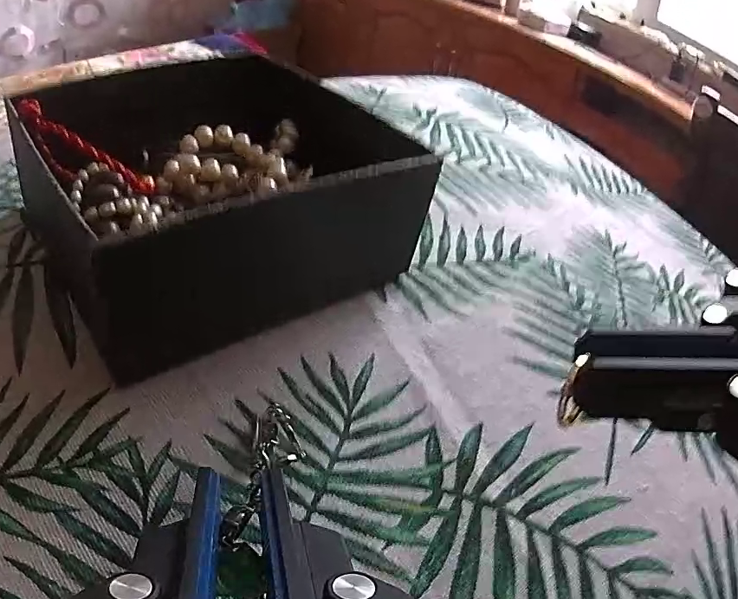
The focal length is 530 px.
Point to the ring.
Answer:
[566, 402]

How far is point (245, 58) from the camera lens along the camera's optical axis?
23.9cm

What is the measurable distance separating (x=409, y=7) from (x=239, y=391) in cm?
158.8

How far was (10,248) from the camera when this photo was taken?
184mm

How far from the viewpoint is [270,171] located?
19.1cm

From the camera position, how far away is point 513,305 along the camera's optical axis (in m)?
0.228

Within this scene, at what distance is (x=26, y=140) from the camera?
0.487ft

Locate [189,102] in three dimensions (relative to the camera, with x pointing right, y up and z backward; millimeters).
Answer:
(-80, 96, -231)

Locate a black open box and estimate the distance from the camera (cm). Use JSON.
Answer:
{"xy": [260, 274], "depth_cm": 16.0}

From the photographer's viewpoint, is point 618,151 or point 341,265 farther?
point 618,151

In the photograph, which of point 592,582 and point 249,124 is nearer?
point 592,582

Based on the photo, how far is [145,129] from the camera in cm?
22.2

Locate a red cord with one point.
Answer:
(86,148)

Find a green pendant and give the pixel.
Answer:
(255, 499)

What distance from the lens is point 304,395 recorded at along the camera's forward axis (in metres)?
0.166

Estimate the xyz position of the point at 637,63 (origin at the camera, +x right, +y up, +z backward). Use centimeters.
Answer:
(83.5, 69.7, -133.1)

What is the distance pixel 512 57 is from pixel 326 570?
144.7 cm

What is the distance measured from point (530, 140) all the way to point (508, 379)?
264mm

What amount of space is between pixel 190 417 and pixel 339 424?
0.149ft

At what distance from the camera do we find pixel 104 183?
0.181 meters
